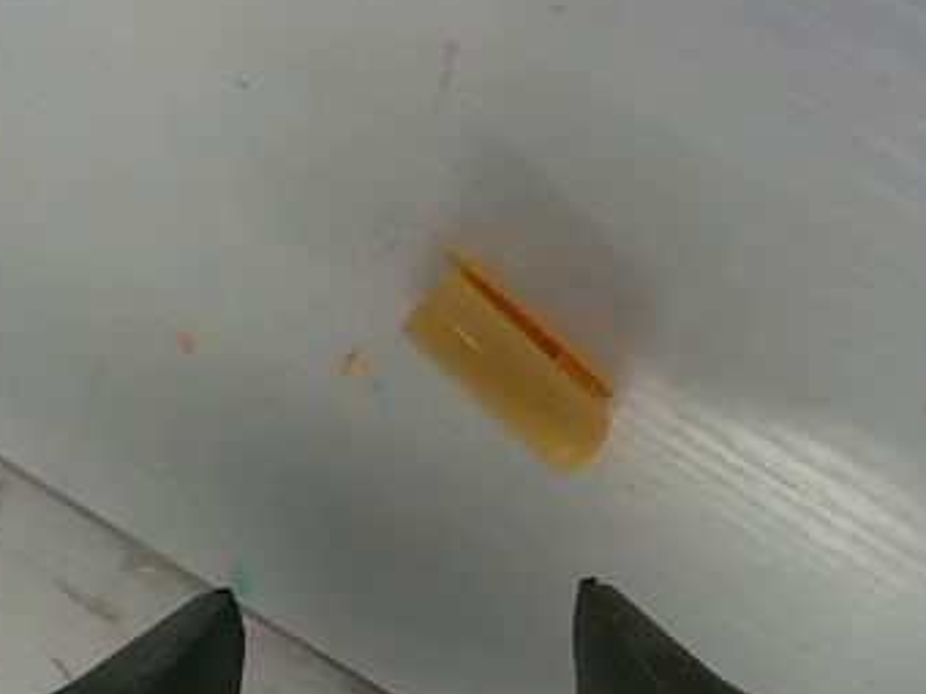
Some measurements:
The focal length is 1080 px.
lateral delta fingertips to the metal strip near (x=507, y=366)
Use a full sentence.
The lateral shift required before the jaws line up with the metal strip near (x=507, y=366) is 0.017 meters to the right.
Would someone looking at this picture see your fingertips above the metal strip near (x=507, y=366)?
No.
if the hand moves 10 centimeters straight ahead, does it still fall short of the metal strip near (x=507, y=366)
no
